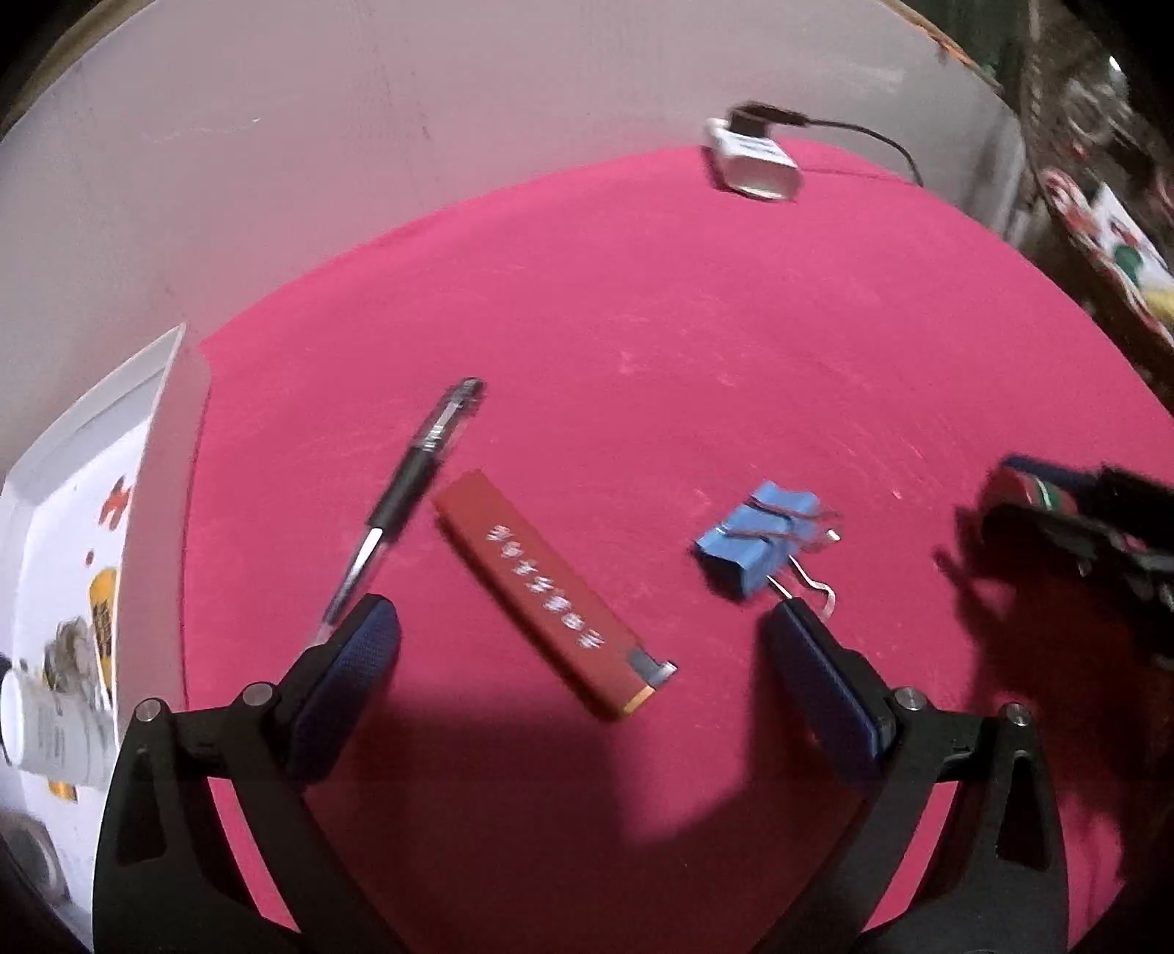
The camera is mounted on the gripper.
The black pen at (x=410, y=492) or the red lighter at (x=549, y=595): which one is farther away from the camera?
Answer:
Looks like the black pen.
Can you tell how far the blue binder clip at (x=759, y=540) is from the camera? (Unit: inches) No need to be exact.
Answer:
Roughly 4 in from the viewpoint.
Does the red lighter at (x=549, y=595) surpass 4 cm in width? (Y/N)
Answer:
N
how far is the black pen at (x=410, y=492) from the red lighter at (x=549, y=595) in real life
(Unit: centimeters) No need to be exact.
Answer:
6 cm
